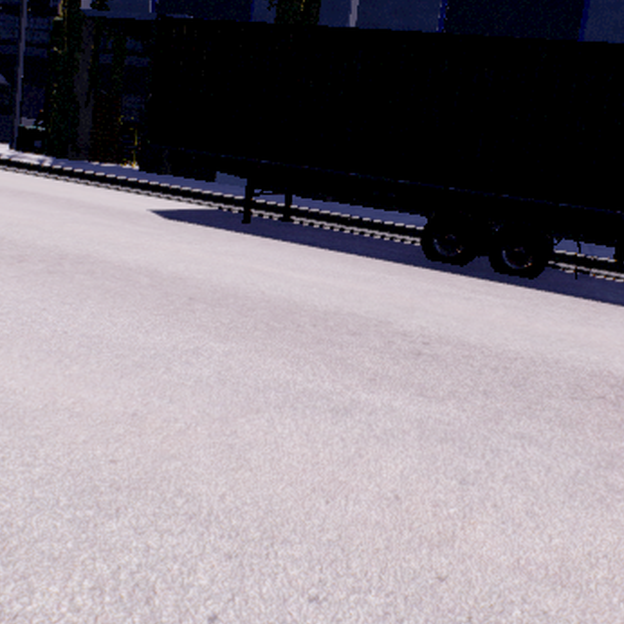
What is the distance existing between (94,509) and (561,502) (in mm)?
1751

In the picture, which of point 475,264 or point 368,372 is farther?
point 475,264

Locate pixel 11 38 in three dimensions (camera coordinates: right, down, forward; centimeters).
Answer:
(-1722, -1601, 3397)

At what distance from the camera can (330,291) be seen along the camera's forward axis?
5.86 meters

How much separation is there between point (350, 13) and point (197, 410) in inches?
626

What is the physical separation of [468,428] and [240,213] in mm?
10327

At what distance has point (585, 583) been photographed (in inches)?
74.7

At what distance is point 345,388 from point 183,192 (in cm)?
1160

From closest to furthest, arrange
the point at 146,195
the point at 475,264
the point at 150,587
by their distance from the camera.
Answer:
the point at 150,587, the point at 475,264, the point at 146,195

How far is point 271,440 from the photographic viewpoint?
264 cm

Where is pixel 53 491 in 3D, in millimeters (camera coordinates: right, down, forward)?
(-853, 585, 2148)

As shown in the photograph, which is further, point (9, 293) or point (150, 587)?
point (9, 293)

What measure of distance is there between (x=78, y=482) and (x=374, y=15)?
16.8 meters

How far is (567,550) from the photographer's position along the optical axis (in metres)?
2.05

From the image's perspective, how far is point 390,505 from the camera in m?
2.23

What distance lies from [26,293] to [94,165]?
663 inches

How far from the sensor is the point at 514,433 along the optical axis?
9.73 ft

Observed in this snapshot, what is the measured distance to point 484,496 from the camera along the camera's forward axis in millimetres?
2352

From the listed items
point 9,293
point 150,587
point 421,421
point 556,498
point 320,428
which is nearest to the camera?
point 150,587

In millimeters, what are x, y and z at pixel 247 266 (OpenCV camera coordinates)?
(-691, -557, 6658)

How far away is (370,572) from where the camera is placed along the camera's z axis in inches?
73.8

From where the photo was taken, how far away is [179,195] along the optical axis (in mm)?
14024
